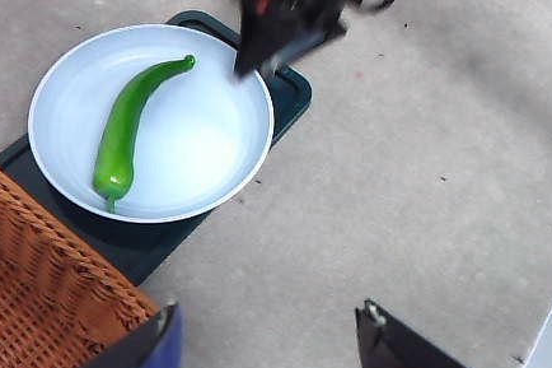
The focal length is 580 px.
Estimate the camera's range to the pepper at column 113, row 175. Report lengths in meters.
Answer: 0.458 m
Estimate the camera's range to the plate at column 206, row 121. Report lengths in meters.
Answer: 0.523 m
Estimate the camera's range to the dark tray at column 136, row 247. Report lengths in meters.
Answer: 0.456 m
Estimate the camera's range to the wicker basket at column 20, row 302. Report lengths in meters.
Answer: 0.418 m
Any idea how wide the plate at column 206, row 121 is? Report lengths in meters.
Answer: 0.202 m
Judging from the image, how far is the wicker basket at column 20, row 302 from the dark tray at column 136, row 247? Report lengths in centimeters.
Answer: 9.1 cm
